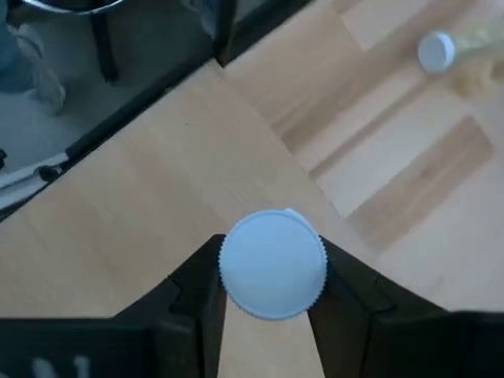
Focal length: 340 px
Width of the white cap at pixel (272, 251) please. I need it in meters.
Approximately 0.026 m.
